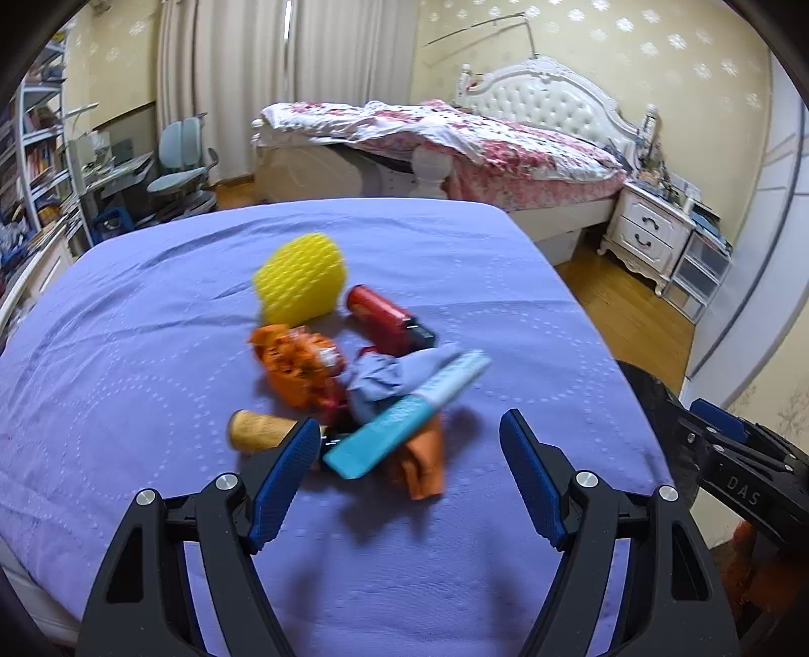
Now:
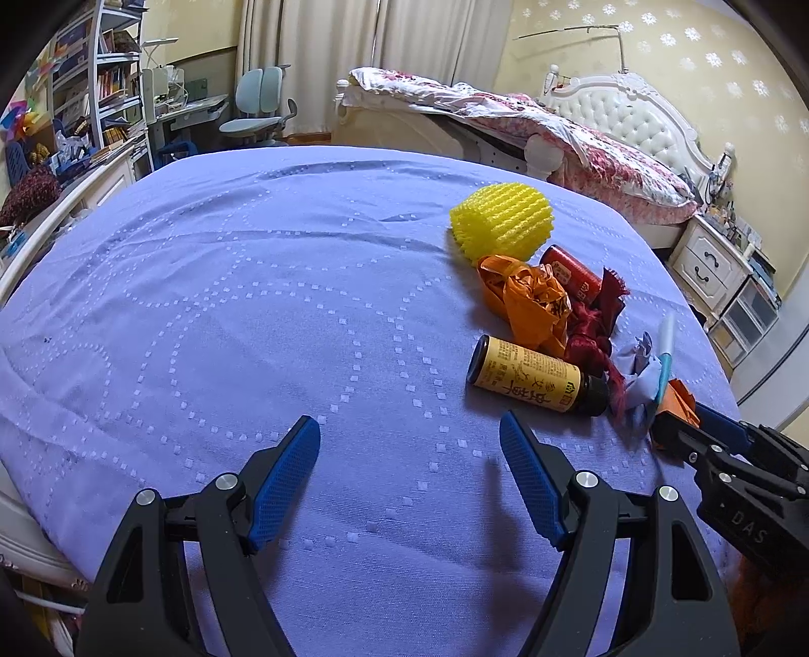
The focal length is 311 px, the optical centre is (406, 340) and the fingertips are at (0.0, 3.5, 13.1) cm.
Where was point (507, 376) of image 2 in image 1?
[250, 446]
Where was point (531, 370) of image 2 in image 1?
[267, 439]
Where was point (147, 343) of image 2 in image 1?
[65, 436]
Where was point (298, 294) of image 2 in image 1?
[143, 386]
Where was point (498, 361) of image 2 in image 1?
[239, 435]
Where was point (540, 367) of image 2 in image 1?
[273, 438]
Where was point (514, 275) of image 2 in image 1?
[268, 346]
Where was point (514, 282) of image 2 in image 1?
[267, 354]
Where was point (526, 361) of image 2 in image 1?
[263, 431]
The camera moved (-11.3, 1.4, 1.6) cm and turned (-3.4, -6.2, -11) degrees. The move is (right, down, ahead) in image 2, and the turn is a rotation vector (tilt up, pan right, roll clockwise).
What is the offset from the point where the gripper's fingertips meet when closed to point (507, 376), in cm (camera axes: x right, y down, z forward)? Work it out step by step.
In image 1: (250, 446)
Lens distortion: too large to triangulate
Depth: about 12.7 cm
Right of the camera: about 4.3 cm
Down from the camera: about 1.5 cm
Offset = (right, down, depth) - fingertips = (4.3, 1.5, 12.7) - (0.0, 3.5, 13.1) = (4.3, -2.0, -0.4) cm
Between the fingers? no
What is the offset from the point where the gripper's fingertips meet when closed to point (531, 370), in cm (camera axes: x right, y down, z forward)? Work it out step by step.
In image 1: (267, 439)
Lens distortion: too large to triangulate
Depth: about 12.6 cm
Right of the camera: about 5.4 cm
Down from the camera: about 1.3 cm
Offset = (right, down, depth) - fingertips = (5.4, 1.3, 12.6) - (0.0, 3.5, 13.1) = (5.4, -2.2, -0.5) cm
Between the fingers? no
